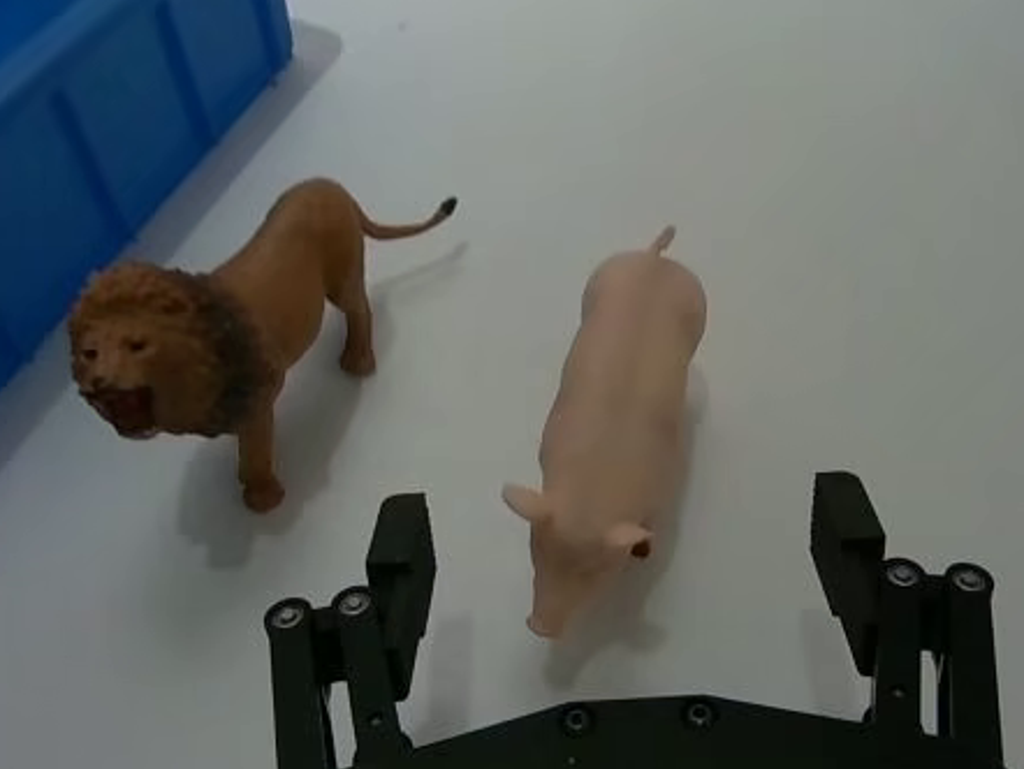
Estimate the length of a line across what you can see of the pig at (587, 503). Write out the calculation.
Actual span ≈ 9.1 cm
Edges: (535, 634), (684, 267)
Span in the image = √((684 - 535)² + (634 - 267)²) = 396 px
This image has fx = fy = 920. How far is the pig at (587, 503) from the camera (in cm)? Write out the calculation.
Depth = focal length · actual span / span in the image = 920 · 9.1 / 396 = 21.1 cm
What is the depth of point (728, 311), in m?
0.275
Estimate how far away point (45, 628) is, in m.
0.197
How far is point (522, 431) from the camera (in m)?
0.241
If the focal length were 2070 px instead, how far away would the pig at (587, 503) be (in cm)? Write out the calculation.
Depth = focal length · actual span / span in the image = 2070 · 9.1 / 396 = 47.6 cm
